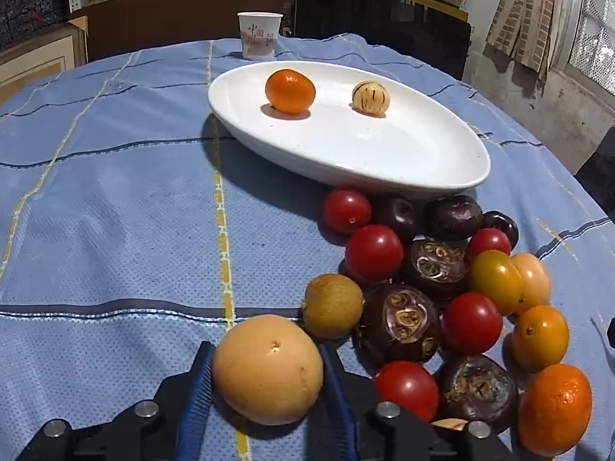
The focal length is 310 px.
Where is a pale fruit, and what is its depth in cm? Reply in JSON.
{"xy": [268, 377], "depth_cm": 9.5}
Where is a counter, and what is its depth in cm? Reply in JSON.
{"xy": [93, 244], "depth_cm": 16.5}
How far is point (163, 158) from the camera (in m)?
0.223
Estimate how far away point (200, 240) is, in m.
0.173
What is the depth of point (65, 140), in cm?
24.8
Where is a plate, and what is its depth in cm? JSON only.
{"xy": [372, 158], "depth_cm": 22.8}
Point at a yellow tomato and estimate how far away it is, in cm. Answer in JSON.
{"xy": [497, 282], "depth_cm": 12.8}
